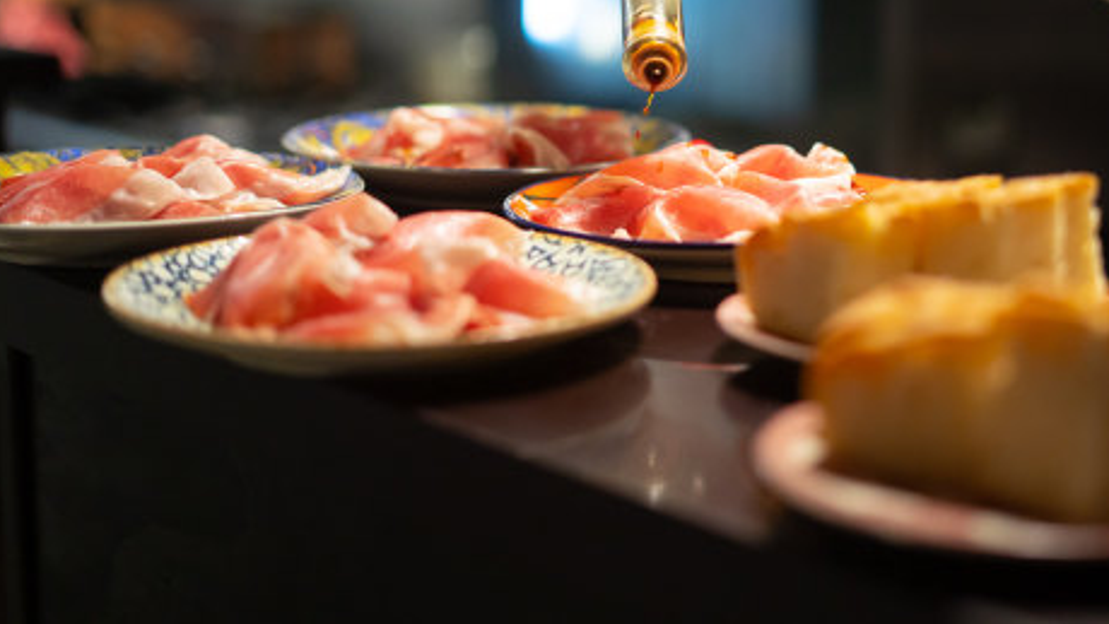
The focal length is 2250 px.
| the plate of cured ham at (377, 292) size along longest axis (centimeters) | 21 |
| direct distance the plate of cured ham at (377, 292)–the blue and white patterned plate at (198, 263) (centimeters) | 11 |
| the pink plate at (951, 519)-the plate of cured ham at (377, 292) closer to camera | pink plate |
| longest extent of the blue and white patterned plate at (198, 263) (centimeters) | 21 |
